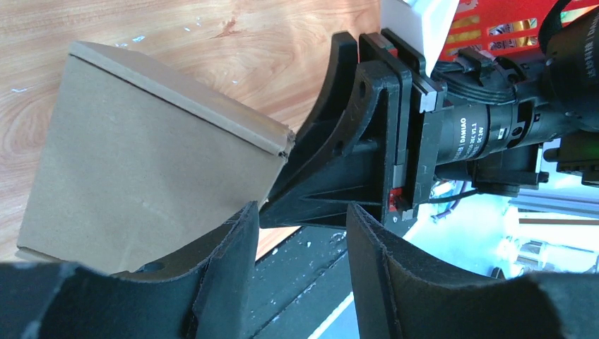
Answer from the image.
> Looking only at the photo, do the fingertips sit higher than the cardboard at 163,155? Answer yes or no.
No.
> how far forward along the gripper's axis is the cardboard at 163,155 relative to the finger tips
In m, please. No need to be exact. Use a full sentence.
To be level with the cardboard at 163,155, the gripper must still advance 0.02 m.
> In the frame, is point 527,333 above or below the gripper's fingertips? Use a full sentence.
In the frame, point 527,333 is below the gripper's fingertips.
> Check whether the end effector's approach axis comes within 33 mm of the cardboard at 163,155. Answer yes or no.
no
